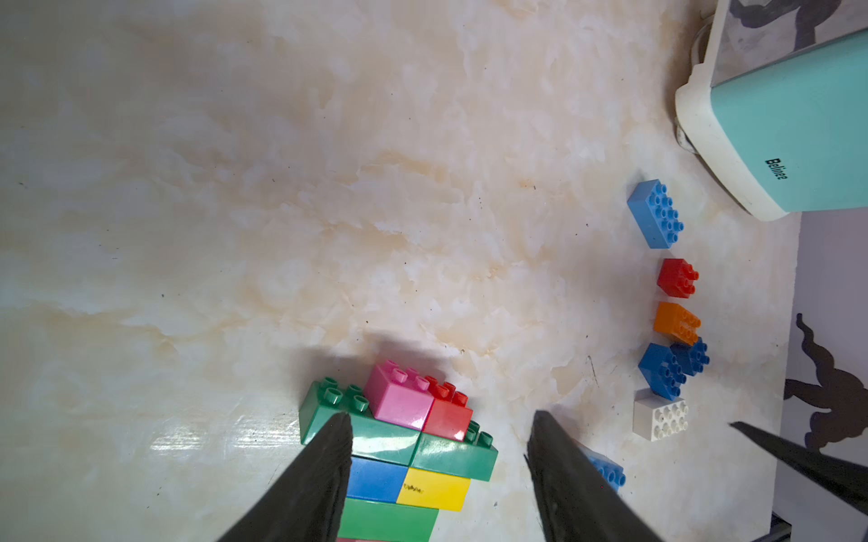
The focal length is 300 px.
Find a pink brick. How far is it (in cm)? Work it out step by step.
Pixel: (396, 390)
Opposite edges: (366, 383), (430, 407)
Span in the image = √((430 - 366)² + (407 - 383)²) = 68 px
True span ≈ 4.1 cm
Depth = focal length · true span / span in the image = 300 · 4.1 / 68 = 18.1 cm
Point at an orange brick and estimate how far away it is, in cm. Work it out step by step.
Pixel: (676, 322)
Opposite edges: (656, 316), (697, 328)
Span in the image = √((697 - 656)² + (328 - 316)²) = 43 px
True span ≈ 4.9 cm
Depth = focal length · true span / span in the image = 300 · 4.9 / 43 = 34.2 cm
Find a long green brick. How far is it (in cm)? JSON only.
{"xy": [384, 441], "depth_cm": 16.7}
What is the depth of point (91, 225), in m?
0.14
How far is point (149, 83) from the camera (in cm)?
14.3
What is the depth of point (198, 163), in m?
0.15
